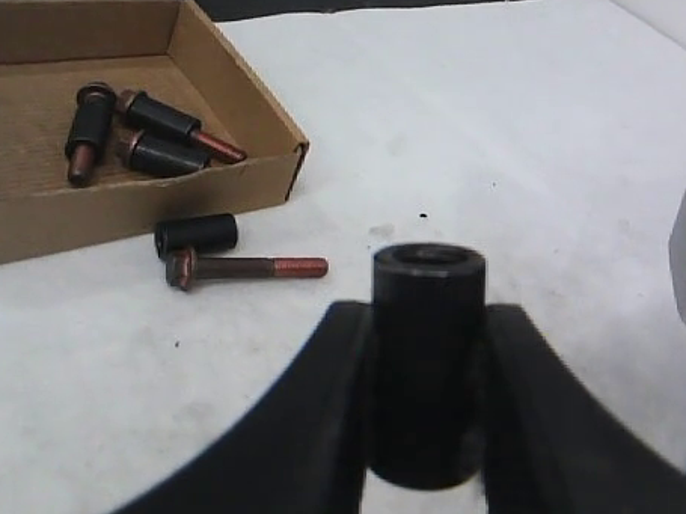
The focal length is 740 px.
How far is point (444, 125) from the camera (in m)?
0.516
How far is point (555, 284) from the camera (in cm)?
41.4
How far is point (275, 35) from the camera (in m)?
0.548
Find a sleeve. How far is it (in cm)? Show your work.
Position in the image: (428, 282)
Edges: (422, 489), (430, 243)
Apparent size = √((430 - 422)² + (489 - 243)²) = 246 px
Real size ≈ 3.6 cm
Depth = focal length · real size / apparent size = 740 · 3.6 / 246 = 10.8 cm
